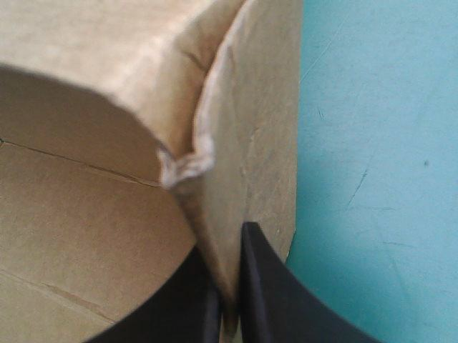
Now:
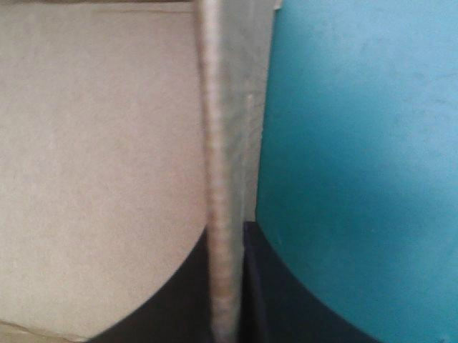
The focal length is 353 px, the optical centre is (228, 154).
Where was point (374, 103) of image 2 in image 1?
[376, 33]
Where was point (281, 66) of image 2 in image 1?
[323, 20]
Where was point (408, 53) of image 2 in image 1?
[392, 9]
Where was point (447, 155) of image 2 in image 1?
[417, 55]
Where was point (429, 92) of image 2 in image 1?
[404, 26]
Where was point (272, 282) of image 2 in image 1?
on the gripper
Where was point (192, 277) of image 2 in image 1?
on the gripper
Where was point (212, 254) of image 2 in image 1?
on the gripper
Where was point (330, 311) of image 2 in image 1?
on the gripper
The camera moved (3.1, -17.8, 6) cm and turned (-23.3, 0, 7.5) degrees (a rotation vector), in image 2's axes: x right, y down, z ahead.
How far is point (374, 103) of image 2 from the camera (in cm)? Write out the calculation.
Match in image 1: (376, 33)
Lens distortion: small
With the camera's turn undone = (376, 33) rotated by (23.3, 0, -7.5) degrees = (386, -193)
Parallax in y = -193 - 103 = -296 px
Pixels from centre = -193 - 154 = -347 px
Depth = (focal length * move down - pixels from centre * move ahead) / parallax = (353 * (-17.8) - (-347) * 6) / (-296) = (-6283.4 - (-2082)) / (-296) = -4201.4 / (-296) = 14.2 cm
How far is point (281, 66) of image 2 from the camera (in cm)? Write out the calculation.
Match in image 1: (323, 20)
Lens distortion: small
With the camera's turn undone = (323, 20) rotated by (23.3, 0, -7.5) degrees = (317, -205)
Parallax in y = -205 - 66 = -271 px
Pixels from centre = -205 - 154 = -359 px
Depth = (focal length * move down - pixels from centre * move ahead) / parallax = (353 * (-17.8) - (-359) * 6) / (-271) = (-6283.4 - (-2154)) / (-271) = -4129.4 / (-271) = 15.2 cm
